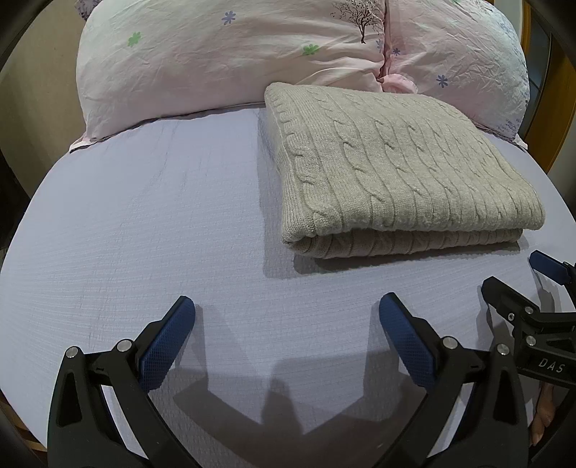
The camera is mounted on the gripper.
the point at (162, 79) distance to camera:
0.21 m.
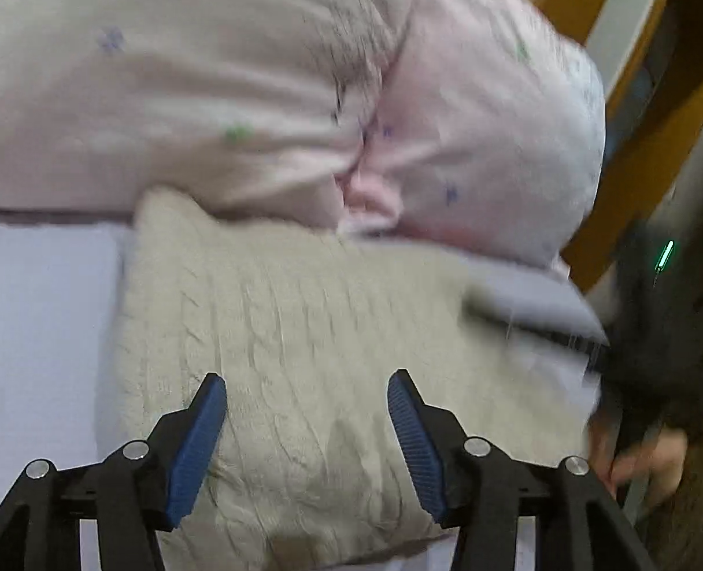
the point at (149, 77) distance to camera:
0.18 m.
